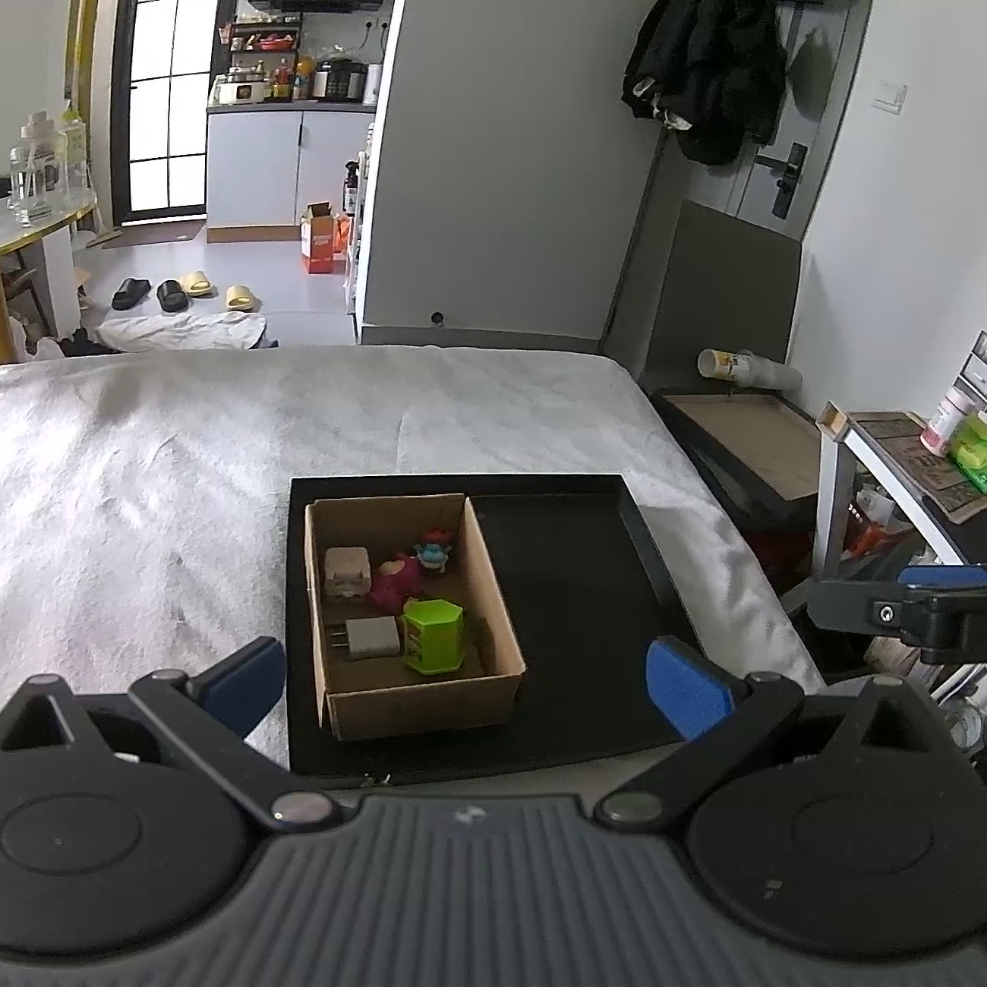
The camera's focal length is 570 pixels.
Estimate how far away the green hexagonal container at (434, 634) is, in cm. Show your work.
Actual span ≈ 5.4 cm
Edge pixels: (403, 639), (465, 634)
Span in pixels = √((465 − 403)² + (639 − 634)²) = 62 px
Distance = focal length × actual span ÷ span in pixels = 570 × 5.4 ÷ 62 = 49.6 cm
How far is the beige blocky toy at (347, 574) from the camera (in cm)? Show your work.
Actual span ≈ 4.8 cm
Edge pixels: (347, 547), (347, 598)
Span in pixels = 598 − 547 = 51 px
Distance = focal length × actual span ÷ span in pixels = 570 × 4.8 ÷ 51 = 53.6 cm
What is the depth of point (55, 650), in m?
0.43
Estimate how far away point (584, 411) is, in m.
0.88
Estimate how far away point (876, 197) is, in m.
0.80
